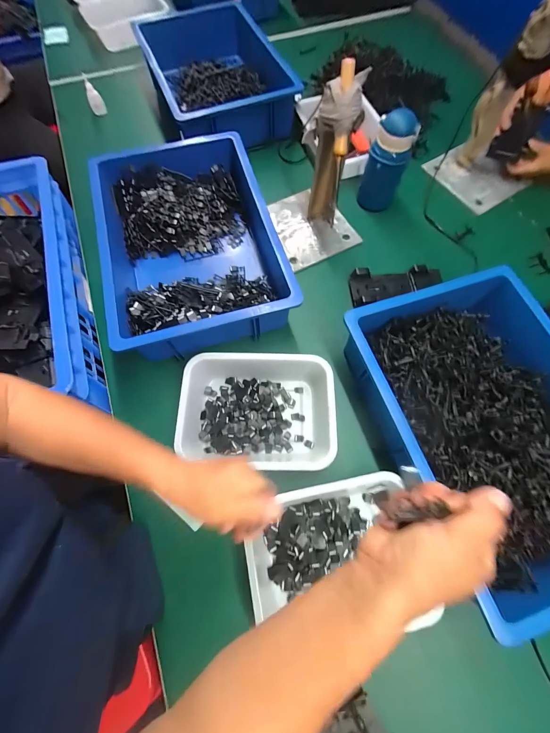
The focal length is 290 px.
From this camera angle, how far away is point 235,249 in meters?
0.652

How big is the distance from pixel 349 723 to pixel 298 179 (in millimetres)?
1063

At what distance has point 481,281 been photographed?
0.489 metres

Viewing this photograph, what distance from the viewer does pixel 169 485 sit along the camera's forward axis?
0.878ft

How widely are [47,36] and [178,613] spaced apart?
1.676 meters

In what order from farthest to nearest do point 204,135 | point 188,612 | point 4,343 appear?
point 204,135, point 4,343, point 188,612

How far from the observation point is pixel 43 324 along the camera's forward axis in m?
0.594

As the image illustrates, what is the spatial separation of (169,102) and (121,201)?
0.310 metres

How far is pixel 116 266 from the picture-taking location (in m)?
0.567

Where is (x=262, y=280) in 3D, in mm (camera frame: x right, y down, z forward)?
(-27, -179, 598)

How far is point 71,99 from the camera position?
0.923 meters

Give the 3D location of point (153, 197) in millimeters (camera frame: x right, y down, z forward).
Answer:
(-262, -364, 619)

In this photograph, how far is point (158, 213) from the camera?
0.606m

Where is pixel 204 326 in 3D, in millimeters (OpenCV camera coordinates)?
(-113, -64, 458)

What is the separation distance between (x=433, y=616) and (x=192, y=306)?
22.19 inches

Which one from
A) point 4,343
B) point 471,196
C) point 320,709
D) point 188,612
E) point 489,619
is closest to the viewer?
point 320,709

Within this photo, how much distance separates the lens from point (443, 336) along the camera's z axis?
0.484 m

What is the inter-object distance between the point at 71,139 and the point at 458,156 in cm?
126.8

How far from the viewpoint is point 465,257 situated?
2.145ft

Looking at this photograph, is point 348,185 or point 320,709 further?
point 348,185

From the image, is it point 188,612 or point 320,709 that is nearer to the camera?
point 320,709

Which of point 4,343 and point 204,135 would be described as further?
point 204,135

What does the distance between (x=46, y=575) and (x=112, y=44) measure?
1.421 m
